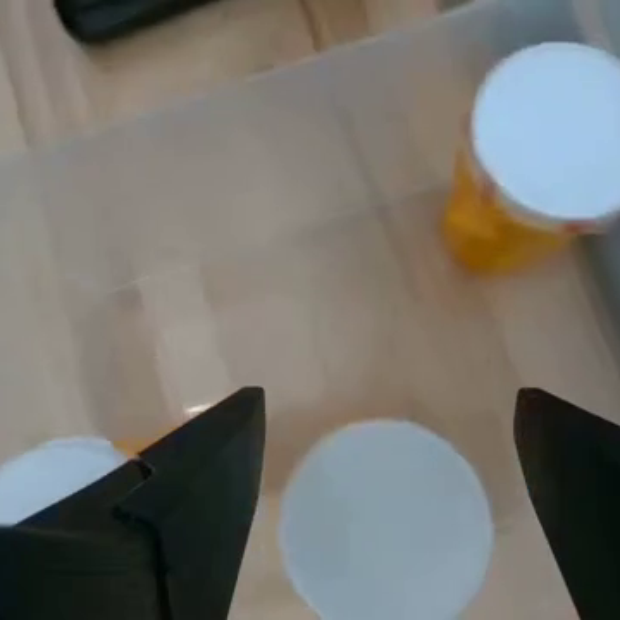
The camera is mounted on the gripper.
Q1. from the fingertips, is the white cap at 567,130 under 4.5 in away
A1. Yep

